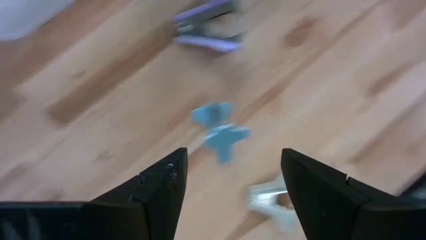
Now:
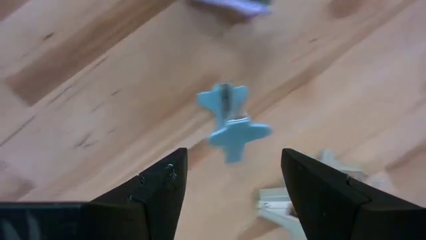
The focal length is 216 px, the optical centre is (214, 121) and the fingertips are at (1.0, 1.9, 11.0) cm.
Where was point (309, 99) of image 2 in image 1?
[280, 109]
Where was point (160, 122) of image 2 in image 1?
[164, 135]
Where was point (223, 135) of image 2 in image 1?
[215, 138]
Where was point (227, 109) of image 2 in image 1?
[217, 120]
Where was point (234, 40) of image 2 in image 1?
[216, 69]
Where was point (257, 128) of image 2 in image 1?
[243, 131]
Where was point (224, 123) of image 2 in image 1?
[215, 130]
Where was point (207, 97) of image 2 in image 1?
[200, 112]
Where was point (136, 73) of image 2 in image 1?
[144, 98]
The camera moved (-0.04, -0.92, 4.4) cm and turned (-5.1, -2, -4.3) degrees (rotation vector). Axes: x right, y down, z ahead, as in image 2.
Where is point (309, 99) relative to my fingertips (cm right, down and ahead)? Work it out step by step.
Match in image 1: (280, 109)
Lens distortion: small
Corrected for the turn = (280, 109) rotated by (5.1, 2, 4.3) degrees = (290, 95)
Disparity in x = 290 − 309 = -19 px
Pixels from centre = 290 − 214 = 76 px
Depth = (focal length × move right − pixels from centre × move ahead) / disparity = (216 × (-0.04) − 76 × 4.4) / (-19) = (-8.64 − 334.4) / (-19) = -343.04 / (-19) = 18.1 cm
Right of the camera = (x − centre x) × depth / focal length = (309 − 214) × 18.1 / 216 = 8.0 cm
Down from the camera = (y − centre y) × depth / focal length = (99 − 121) × 18.1 / 216 = -1.8 cm
From the fingertips = (right, down, depth) − fingertips = (8.0, -1.8, 18.1) − (1.0, 1.9, 11.0) = (7.0, -3.7, 7.1) cm
Is that point where the fingertips would close? no
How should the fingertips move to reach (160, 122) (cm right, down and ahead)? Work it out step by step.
Match in image 1: (164, 135)
Lens distortion: small
Corrected for the turn = (164, 135) rotated by (5.1, 2, 4.3) degrees = (172, 112)
Disparity in x = 172 − 160 = 12 px
Pixels from centre = 172 − 214 = -42 px
Depth = (focal length × move right − pixels from centre × move ahead) / disparity = (216 × (-0.04) − (-42) × 4.4) / 12 = (-8.64 − (-184.8)) / 12 = 176.16 / 12 = 14.7 cm
Right of the camera = (x − centre x) × depth / focal length = (160 − 214) × 14.7 / 216 = -3.7 cm
Down from the camera = (y − centre y) × depth / focal length = (122 − 121) × 14.7 / 216 = 0.1 cm
From the fingertips = (right, down, depth) − fingertips = (-3.7, 0.1, 14.7) − (1.0, 1.9, 11.0) = (-4.7, -1.8, 3.7) cm
Is that point where the fingertips would close? no
